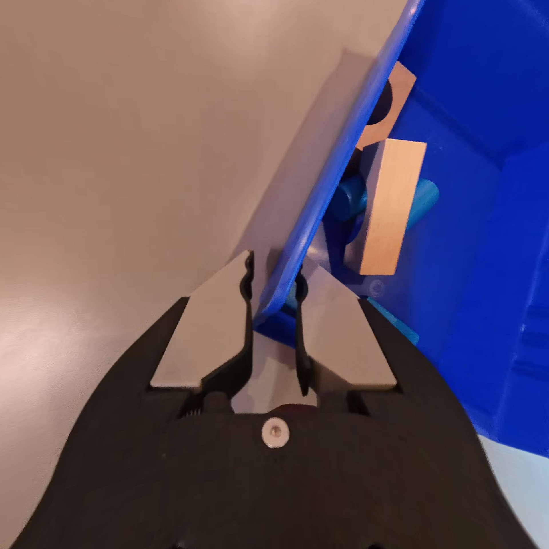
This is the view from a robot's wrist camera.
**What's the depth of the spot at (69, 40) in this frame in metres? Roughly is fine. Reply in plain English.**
The z-distance from the camera to the spot at (69, 40) is 0.16 m.

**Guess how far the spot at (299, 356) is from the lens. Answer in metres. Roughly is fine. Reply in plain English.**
The spot at (299, 356) appears at a camera distance of 0.08 m.

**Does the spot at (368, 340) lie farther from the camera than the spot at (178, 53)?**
No

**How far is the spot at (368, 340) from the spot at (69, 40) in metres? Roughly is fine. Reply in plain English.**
Straight-line distance, the spot at (368, 340) to the spot at (69, 40): 0.27 m.

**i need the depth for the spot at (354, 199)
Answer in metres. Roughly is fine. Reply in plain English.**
Relative to the camera, the spot at (354, 199) sits at a depth of 0.17 m.

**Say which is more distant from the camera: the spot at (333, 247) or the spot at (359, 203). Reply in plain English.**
Of the spot at (333, 247) and the spot at (359, 203), the one farther from the camera is the spot at (333, 247).

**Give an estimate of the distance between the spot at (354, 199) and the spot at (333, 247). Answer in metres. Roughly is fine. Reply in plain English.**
The spot at (354, 199) and the spot at (333, 247) sit about 0.04 m from each other.

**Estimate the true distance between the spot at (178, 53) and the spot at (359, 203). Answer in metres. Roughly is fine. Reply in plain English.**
The Euclidean distance from the spot at (178, 53) to the spot at (359, 203) measures 0.18 m.

